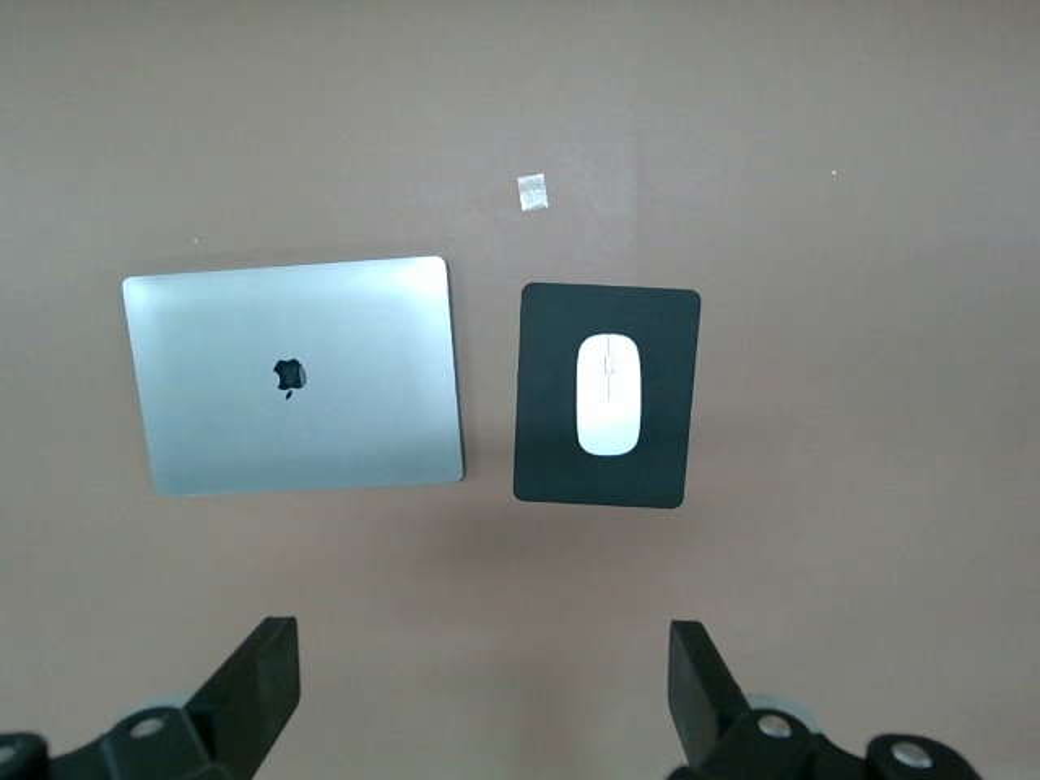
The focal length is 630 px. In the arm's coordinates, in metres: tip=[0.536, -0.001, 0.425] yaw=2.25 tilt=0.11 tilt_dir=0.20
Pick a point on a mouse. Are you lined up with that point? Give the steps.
Mouse: pixel (608, 394)
Where the gripper would land: (537, 377)
Error right in the picture ~ 0.066 m
Error up in the picture ~ -0.017 m
Picture right, in the arm's axes = (cos(yaw), sin(yaw)) = (cos(2.25), sin(2.25)) = (-0.628, 0.778)
Picture up, in the arm's axes = (-sin(yaw), cos(yaw)) = (-0.778, -0.628)
Move = error right * picture right + error up * picture up = 0.066 * (-0.628, 0.778) + (-0.017) * (-0.778, -0.628) = (-0.028, 0.062) m
New position = tip + move = (0.536, -0.001) + (-0.028, 0.062) = (0.508, 0.061) m
Length of the move = sqrt((-0.028)**2 + 0.062**2) = 0.068 m
Lined up (within 0.02 m)? 0.068 >= 0.02, so no
